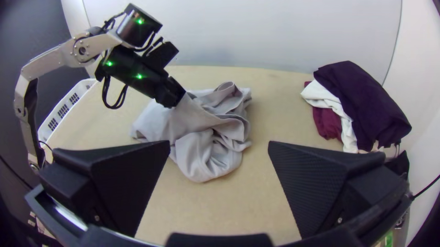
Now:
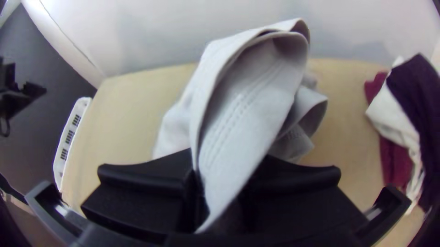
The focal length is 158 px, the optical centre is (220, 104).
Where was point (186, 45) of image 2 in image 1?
[191, 57]
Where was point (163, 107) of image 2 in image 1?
hidden
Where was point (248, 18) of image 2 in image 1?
[237, 45]
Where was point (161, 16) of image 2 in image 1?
[180, 31]
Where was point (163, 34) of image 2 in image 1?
[177, 45]
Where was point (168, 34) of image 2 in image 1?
[180, 46]
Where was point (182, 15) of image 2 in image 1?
[194, 34]
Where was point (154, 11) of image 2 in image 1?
[176, 26]
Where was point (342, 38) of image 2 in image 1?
[299, 64]
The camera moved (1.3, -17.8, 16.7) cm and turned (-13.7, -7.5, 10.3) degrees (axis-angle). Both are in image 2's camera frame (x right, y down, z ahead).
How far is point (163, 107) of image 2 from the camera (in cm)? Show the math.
Match in image 1: hidden, so can't triangulate
Estimated depth ≈ 36.4 cm
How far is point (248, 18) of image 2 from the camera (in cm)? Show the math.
Match in image 1: (237, 45)
Lens distortion: too large to triangulate
Estimated depth ≈ 38.1 cm
